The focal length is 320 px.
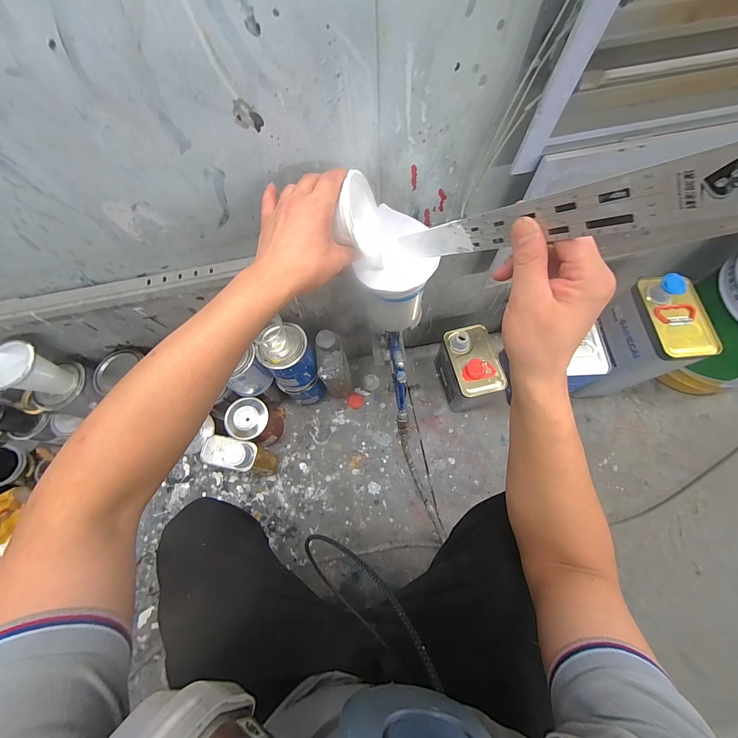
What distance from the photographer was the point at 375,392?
0.90 meters

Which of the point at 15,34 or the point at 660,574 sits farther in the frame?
the point at 660,574

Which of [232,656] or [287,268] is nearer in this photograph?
[287,268]

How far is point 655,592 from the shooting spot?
0.73 metres

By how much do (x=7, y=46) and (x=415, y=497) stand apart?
0.90m

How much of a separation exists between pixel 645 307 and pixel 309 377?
2.300 ft

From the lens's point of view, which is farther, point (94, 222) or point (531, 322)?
point (94, 222)

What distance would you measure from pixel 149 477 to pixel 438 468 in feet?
2.30

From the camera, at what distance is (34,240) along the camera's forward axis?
0.43 metres

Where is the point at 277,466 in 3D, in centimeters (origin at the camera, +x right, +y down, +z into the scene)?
(-24.4, 26.1, 85.1)

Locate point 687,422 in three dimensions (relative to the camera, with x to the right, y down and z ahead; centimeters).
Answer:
(85.2, 14.2, 85.4)

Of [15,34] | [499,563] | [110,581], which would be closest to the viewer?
[110,581]

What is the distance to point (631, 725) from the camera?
20.6cm

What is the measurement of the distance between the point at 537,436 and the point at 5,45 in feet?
1.81

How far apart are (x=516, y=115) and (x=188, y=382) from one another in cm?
43.4

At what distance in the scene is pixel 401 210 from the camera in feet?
1.56

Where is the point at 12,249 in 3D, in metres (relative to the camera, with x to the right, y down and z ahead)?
(-0.494, -0.165, 0.442)

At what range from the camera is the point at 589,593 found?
28.4 cm

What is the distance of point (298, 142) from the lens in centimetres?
36.8

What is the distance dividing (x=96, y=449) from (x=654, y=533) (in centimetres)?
107.6

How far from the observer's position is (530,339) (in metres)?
0.25

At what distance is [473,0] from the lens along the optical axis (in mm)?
285

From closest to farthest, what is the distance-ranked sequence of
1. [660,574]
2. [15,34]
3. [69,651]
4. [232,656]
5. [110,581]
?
[69,651], [110,581], [15,34], [232,656], [660,574]
